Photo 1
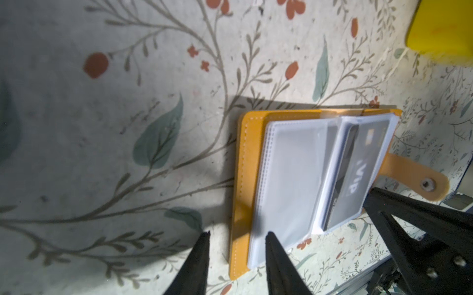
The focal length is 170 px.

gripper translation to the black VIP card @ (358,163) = 3.7 inches right / 0.8 inches up / 1.8 inches forward
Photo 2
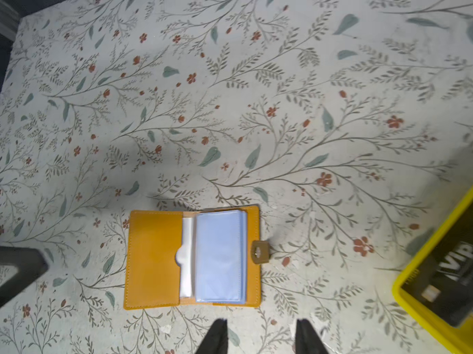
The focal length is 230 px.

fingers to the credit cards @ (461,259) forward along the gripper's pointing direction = 3.0 inches
